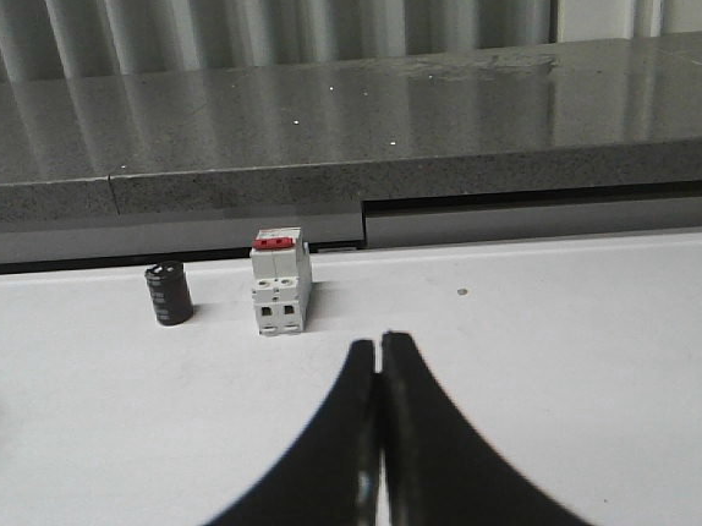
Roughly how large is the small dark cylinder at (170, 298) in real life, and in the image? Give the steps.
Real span ≈ 5.0 cm
Opposite edges: (162, 263), (177, 323)
Apparent span = √((177 − 162)² + (323 − 263)²) = 62 px
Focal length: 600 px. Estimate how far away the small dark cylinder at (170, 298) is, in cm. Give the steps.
Distance from the camera = focal length × real span ÷ apparent span = 600 × 5.0 ÷ 62 = 48.4 cm
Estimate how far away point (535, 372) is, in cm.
40.8
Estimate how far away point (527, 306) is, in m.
0.484
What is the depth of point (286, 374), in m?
0.428
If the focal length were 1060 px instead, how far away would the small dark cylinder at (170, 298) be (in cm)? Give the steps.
Distance from the camera = focal length × real span ÷ apparent span = 1060 × 5.0 ÷ 62 = 85.5 cm
